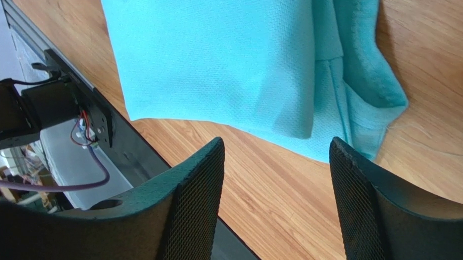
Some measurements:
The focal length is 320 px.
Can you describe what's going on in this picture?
A piece of turquoise fabric lies folded on a wooden surface, with two dark gripper fingers reaching in from the bottom of the view. Along the left side, past the edge of the surface, there is some equipment with cables.

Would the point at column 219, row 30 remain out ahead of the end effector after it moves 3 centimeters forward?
Yes.

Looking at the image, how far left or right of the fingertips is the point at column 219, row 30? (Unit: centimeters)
3.2 centimeters to the left.

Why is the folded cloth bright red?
The cloth isn't red; it's turquoise blue.

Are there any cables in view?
Yes, on the left side.

